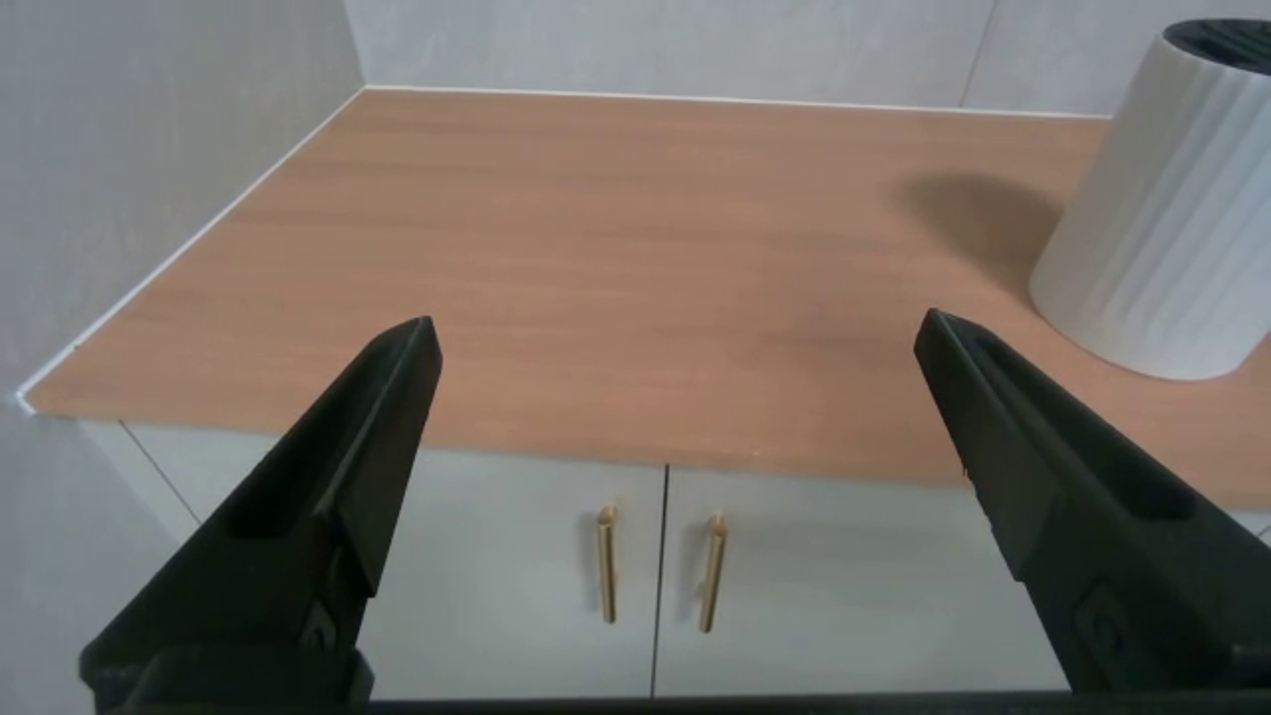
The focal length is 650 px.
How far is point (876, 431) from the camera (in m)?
0.391
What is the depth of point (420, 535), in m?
0.491
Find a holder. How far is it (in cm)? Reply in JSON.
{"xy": [1170, 219], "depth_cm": 40.0}
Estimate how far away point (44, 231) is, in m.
0.436
